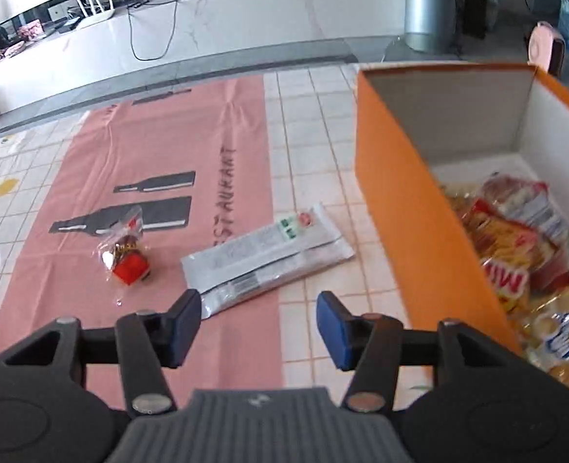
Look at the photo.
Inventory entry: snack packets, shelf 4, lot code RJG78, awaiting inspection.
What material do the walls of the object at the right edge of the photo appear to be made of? They appear to be made of cardboard.
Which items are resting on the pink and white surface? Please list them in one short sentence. There is a small clear-wrapped item with red on it, a flat silver-grey pack, and an open orange box holding shiny packets.
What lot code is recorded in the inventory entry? RJG78
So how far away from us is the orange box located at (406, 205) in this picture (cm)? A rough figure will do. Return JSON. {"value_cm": 24}
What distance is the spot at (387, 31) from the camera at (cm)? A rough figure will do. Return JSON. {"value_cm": 154}
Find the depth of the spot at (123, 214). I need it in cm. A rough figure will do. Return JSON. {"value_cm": 36}
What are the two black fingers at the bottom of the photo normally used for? Gripping and picking up objects.
